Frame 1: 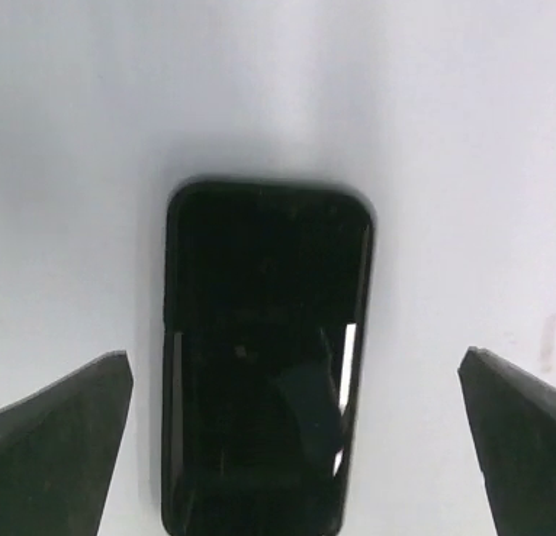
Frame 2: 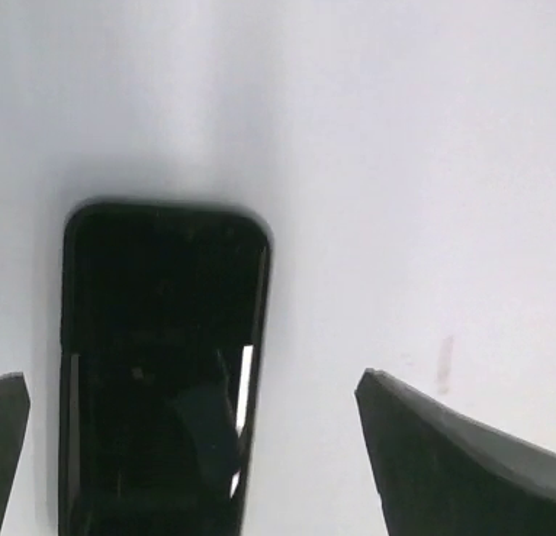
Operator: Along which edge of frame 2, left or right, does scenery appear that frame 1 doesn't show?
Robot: right
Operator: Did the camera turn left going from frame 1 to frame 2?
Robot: no
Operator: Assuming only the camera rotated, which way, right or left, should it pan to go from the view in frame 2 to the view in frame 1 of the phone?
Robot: left
